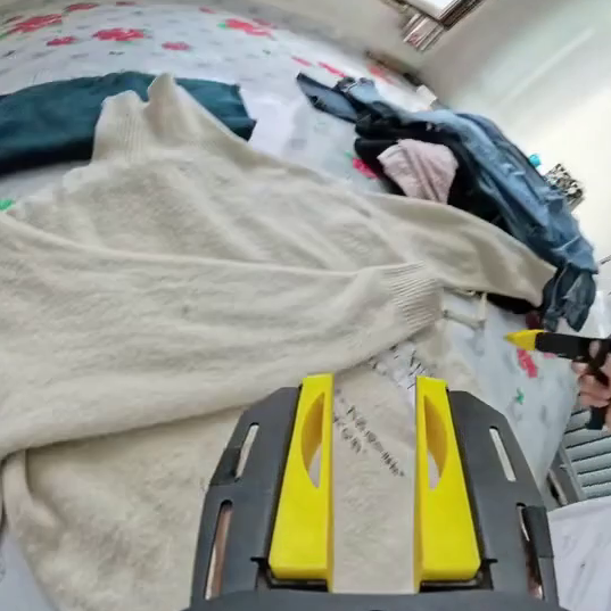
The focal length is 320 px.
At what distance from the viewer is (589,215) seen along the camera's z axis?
1.18 m

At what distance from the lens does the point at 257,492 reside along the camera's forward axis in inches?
2.83

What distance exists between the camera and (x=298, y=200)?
43.5 centimetres

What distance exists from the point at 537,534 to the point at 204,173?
424 mm

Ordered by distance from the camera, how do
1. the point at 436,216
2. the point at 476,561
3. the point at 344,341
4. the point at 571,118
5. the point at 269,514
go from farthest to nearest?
1. the point at 571,118
2. the point at 436,216
3. the point at 344,341
4. the point at 269,514
5. the point at 476,561

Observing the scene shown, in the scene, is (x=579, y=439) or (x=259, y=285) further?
(x=579, y=439)

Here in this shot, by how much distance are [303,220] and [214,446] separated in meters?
0.29

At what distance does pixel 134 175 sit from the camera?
320mm

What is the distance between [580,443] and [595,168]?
1.54 m

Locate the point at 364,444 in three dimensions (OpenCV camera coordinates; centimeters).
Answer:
(5.1, 12.5, 26.8)

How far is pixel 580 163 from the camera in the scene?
1.16 meters

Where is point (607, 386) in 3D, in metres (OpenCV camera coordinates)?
(0.345, 0.077, 0.249)

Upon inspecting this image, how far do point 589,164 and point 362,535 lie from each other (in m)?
1.86

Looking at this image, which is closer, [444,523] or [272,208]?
[444,523]

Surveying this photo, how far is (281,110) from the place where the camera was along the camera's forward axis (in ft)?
2.01

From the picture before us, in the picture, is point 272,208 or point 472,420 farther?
point 272,208

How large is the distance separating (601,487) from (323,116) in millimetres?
2185

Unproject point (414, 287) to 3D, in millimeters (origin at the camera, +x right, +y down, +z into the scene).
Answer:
(137, -26, 393)

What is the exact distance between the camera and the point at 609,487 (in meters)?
1.01

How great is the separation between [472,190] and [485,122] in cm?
24.1

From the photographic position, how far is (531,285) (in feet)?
1.90

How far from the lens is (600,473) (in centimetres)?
110.0

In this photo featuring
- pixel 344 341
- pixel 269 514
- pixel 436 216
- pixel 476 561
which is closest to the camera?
pixel 476 561
